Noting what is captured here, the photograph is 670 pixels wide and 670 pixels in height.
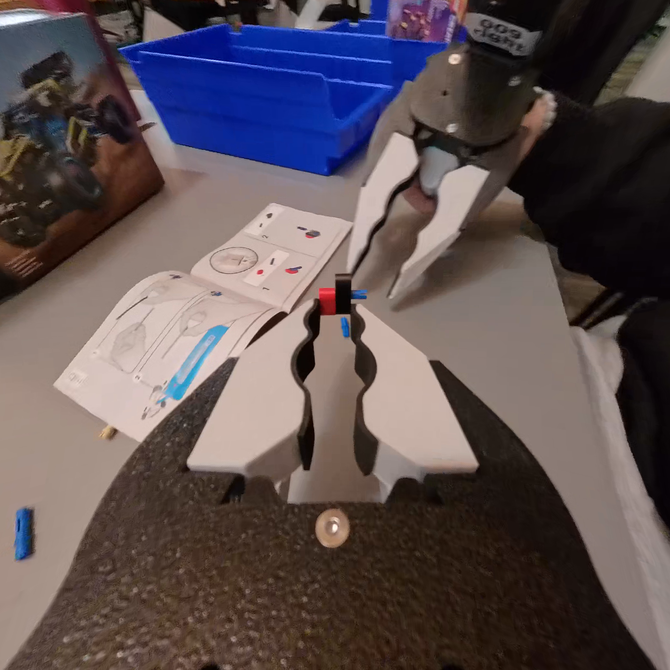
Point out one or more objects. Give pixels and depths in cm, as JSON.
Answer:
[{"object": "small assembly", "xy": [335, 299], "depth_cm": 14.0}]

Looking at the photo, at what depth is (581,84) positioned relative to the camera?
0.761 meters

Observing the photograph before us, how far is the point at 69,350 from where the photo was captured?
0.209 metres

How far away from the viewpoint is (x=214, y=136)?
38.6 cm

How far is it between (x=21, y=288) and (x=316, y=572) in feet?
1.134

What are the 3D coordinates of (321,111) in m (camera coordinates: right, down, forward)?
(-0.015, -0.239, 0.301)

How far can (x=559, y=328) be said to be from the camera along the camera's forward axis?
220 mm

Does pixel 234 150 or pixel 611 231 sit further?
pixel 234 150

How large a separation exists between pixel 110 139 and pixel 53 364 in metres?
0.226

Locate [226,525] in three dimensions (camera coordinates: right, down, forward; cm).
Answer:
(-1.9, 3.4, 5.0)

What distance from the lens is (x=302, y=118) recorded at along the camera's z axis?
31.7 centimetres

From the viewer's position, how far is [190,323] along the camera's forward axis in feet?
0.640

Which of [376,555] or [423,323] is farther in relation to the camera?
[423,323]

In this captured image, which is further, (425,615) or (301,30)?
(301,30)

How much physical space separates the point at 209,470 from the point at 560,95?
339mm

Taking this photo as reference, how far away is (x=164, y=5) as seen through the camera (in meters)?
2.307

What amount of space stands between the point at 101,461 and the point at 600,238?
41.7 centimetres

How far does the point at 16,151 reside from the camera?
217mm
